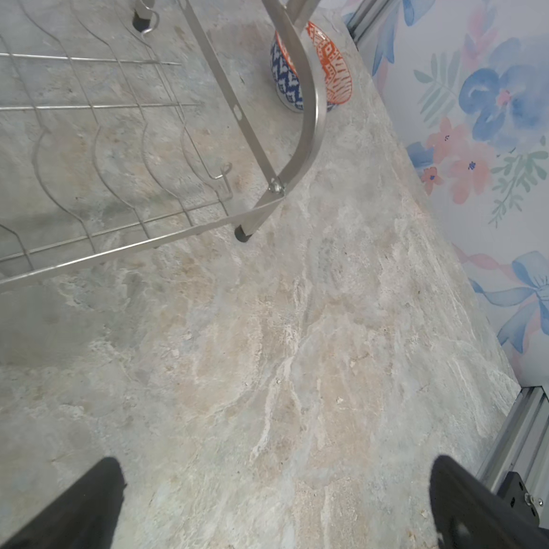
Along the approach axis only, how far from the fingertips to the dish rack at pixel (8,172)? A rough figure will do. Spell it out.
Eighteen centimetres.
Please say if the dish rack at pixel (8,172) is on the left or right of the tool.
Left.
